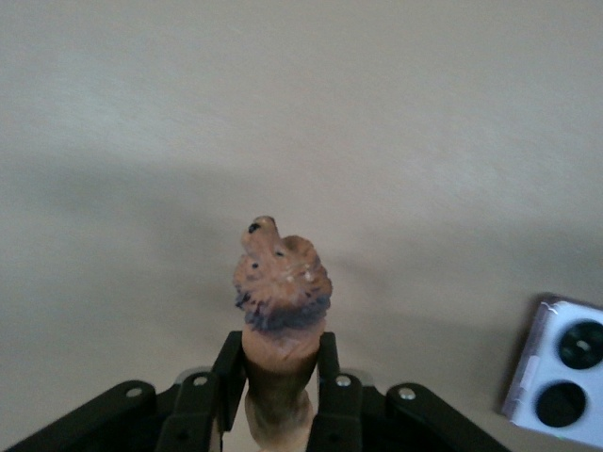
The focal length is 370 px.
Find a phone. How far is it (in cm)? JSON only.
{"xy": [564, 370], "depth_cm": 21.3}
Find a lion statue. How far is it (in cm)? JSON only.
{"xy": [280, 306], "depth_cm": 10.8}
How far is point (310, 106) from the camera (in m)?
0.217
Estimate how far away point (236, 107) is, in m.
0.220
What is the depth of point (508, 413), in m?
0.228
